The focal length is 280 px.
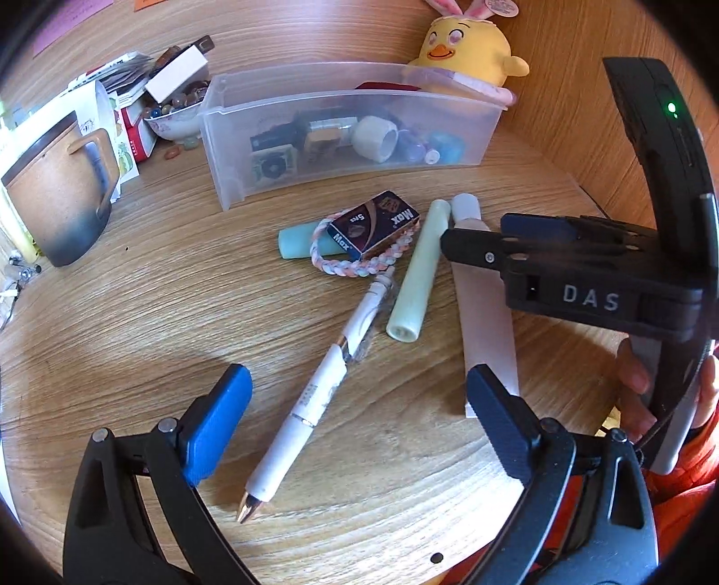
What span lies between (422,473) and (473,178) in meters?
0.25

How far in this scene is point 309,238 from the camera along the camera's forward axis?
0.506 feet

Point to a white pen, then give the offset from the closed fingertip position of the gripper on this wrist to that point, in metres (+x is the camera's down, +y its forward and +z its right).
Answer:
(310, 400), offset (0.009, -0.026, -0.019)

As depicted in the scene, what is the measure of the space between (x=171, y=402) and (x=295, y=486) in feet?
0.23

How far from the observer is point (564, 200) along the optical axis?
0.24 meters

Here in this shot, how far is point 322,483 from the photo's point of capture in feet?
0.30

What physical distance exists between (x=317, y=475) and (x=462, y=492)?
63 mm

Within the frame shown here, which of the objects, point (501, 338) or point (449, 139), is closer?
point (501, 338)

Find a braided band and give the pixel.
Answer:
[360,266]

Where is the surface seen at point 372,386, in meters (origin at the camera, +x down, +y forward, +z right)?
(0.043, 0.119, 0.006)

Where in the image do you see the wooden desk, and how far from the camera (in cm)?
[135,324], 12.3 cm

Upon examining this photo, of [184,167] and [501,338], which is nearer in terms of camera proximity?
[501,338]

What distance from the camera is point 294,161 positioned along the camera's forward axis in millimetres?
180

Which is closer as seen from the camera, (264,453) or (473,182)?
(264,453)

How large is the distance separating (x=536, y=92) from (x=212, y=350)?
49.6 centimetres

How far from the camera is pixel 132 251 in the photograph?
154mm

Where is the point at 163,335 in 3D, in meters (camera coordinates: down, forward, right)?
(0.024, 0.123, -0.107)

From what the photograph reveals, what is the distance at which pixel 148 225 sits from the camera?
170 mm

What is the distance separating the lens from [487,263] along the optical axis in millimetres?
119

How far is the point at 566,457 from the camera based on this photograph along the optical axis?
4.7cm
